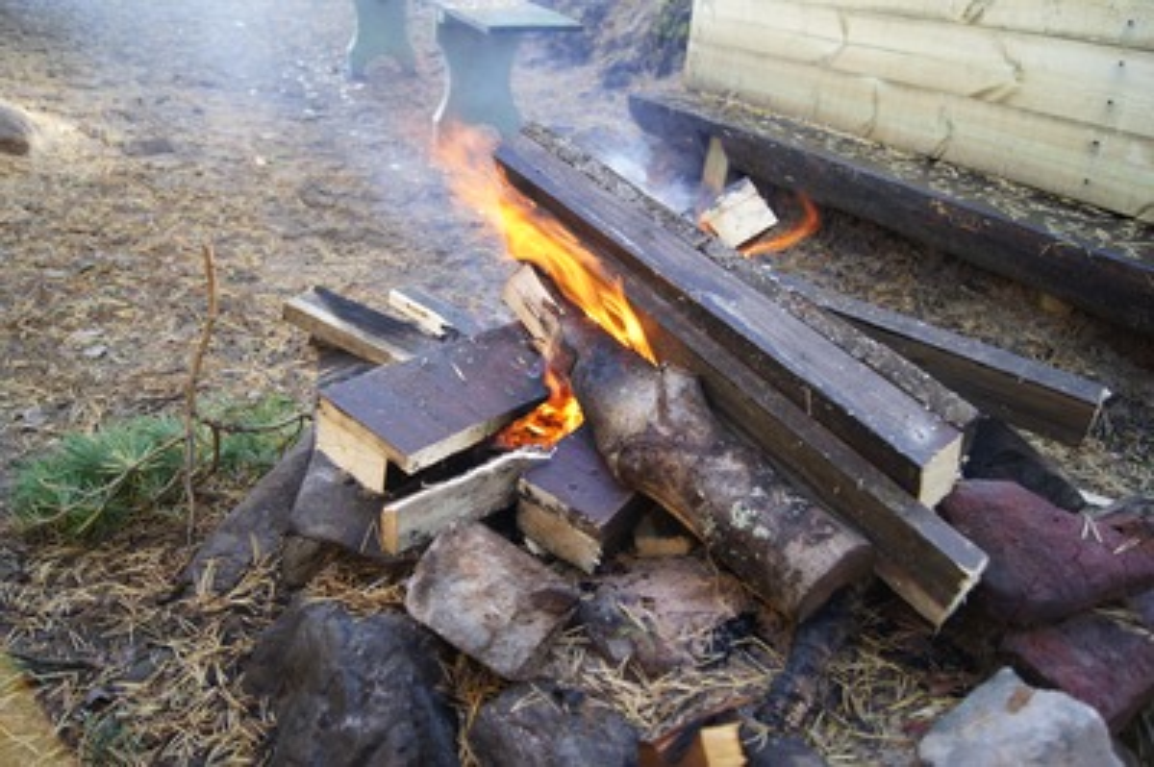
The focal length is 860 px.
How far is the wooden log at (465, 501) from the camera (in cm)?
116.4
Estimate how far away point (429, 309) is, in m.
1.623
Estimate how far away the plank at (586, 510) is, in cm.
121.2
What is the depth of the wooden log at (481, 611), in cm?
104.0
